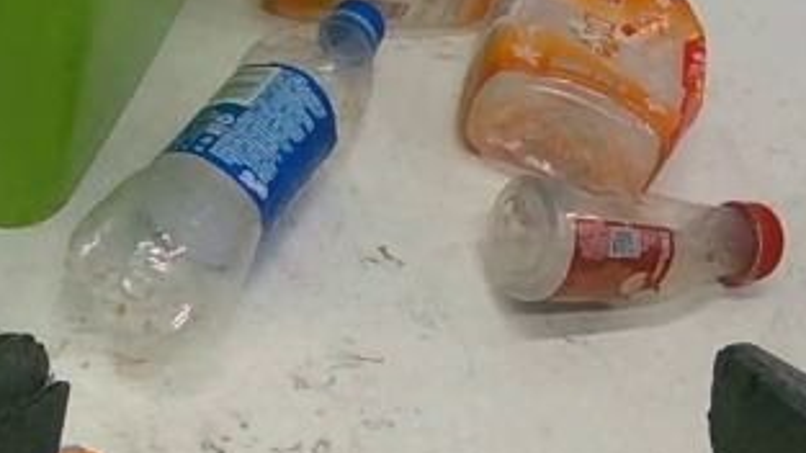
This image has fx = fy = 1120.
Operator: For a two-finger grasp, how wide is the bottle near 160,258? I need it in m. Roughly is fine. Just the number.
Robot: 0.05
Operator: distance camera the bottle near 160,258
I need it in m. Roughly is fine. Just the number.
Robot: 0.41
